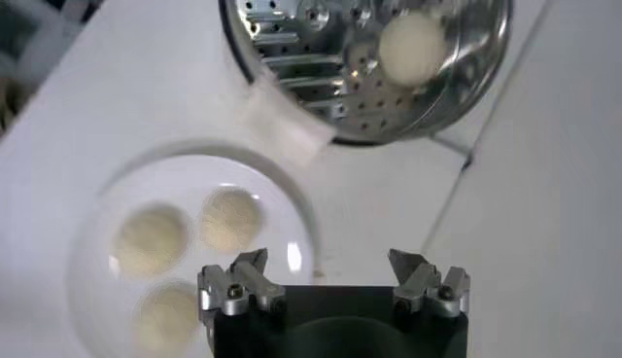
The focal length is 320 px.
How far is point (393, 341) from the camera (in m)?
0.127
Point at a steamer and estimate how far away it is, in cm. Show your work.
Position in the image: (466, 67)
Edge pixels: (243, 72), (497, 72)
Size in pixels = 497 - 243 = 254 px
True size ≈ 25.1 cm
Depth = focal length × true size / size in pixels = 320 × 25.1 / 254 = 31.6 cm
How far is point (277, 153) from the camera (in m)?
0.480
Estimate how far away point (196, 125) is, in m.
0.447
